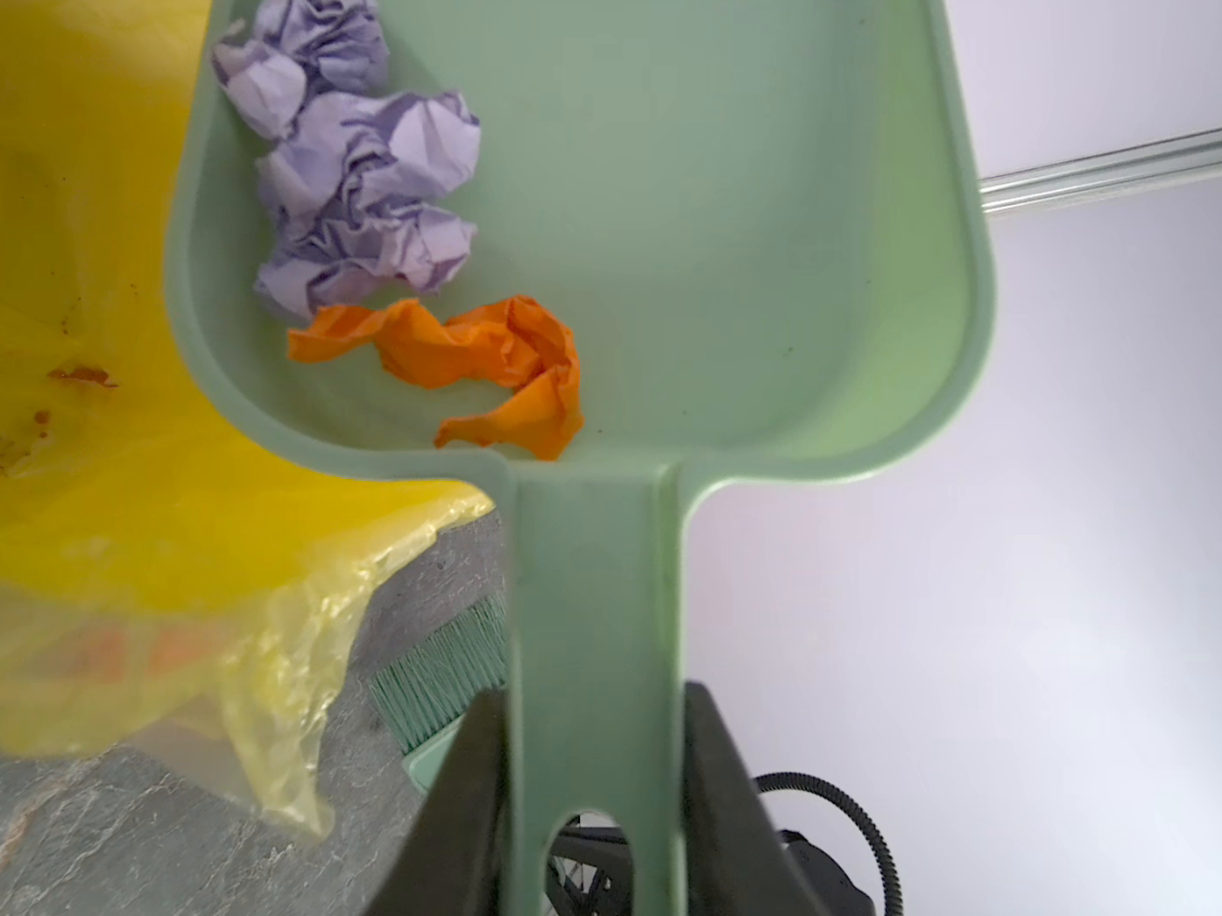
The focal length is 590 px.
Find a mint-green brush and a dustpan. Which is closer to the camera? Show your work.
Mint-green brush: pixel (428, 685), depth: about 48.5 cm
Dustpan: pixel (720, 192), depth: about 13.4 cm
Depths: 13.4 < 48.5
Closer: dustpan
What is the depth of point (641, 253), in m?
0.132
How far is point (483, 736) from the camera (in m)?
0.079
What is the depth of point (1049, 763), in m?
0.668
